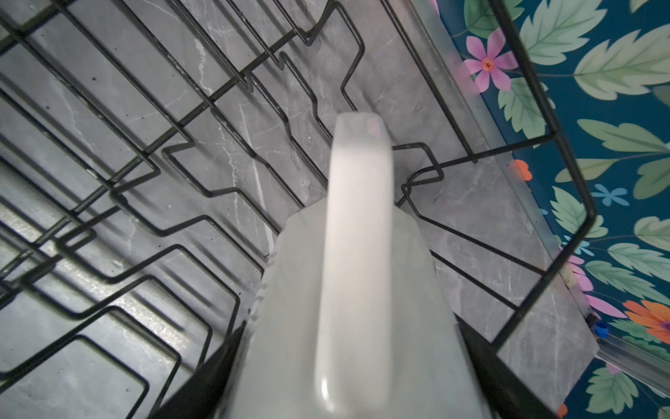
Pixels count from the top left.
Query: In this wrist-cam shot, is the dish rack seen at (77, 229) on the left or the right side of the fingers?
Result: left
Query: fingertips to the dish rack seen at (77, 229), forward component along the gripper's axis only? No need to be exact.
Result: 3 inches
